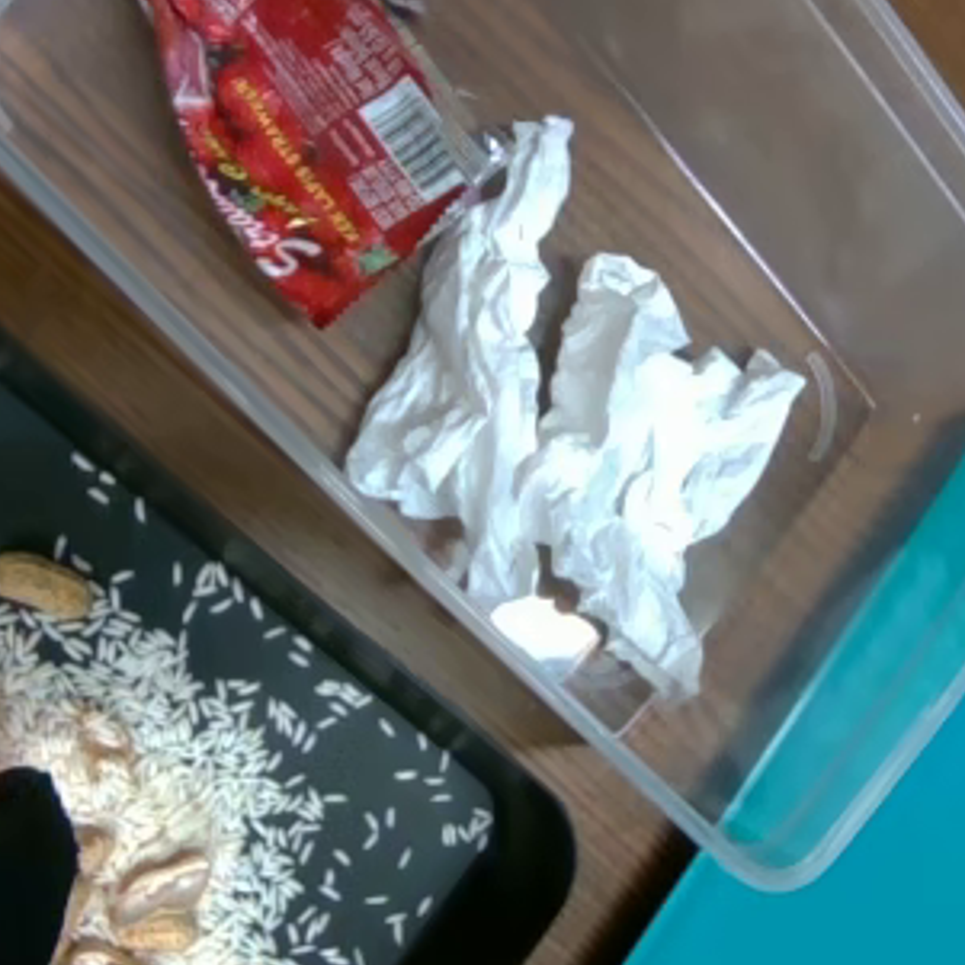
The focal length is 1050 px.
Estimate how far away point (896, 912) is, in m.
0.377
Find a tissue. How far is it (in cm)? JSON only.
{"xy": [662, 427], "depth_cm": 32.2}
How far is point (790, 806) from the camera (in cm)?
28.1
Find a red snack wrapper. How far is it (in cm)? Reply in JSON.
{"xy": [312, 123], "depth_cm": 28.1}
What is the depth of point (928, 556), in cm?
38.0
